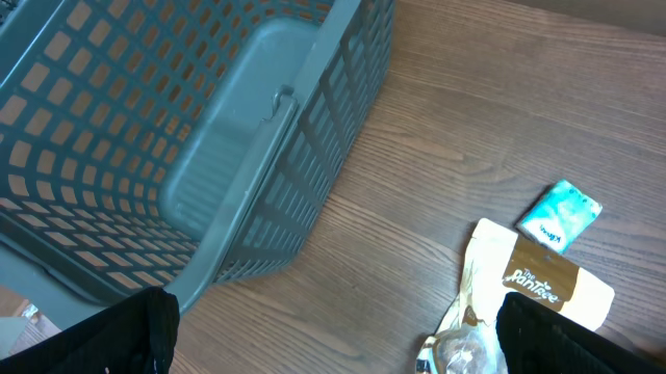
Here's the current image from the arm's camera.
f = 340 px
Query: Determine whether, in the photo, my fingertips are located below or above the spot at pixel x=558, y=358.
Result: In the photo, the fingertips are above the spot at pixel x=558, y=358.
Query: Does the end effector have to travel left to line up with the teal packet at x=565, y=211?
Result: Nope
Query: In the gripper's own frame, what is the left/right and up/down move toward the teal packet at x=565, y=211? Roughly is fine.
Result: Move the gripper 0.26 m right and 0.12 m down.
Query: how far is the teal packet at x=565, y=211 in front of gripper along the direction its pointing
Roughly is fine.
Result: About 0.26 m along the axis.
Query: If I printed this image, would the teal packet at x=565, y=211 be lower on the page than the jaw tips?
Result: Nope.
